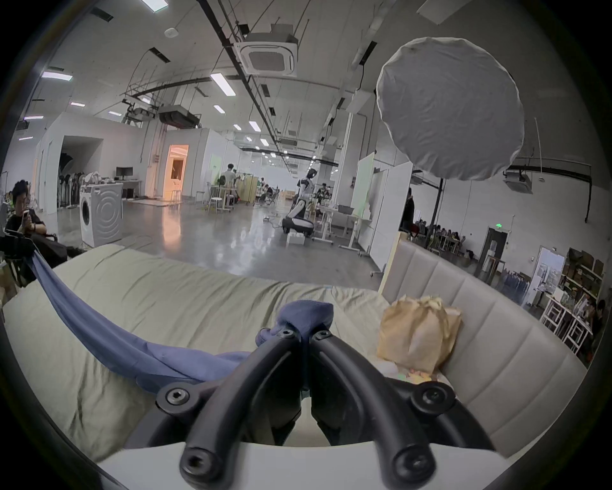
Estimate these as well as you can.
(1) Find which of the spot at 163,208 and the spot at 246,318 lies farther from the camera.
Solution: the spot at 163,208
(2) Measure how far the spot at 248,254 and the spot at 246,318 are from each other. Use meters.
Solution: about 2.01 m
(3) The spot at 248,254 and the spot at 222,312: which is further from the camera?
Solution: the spot at 248,254
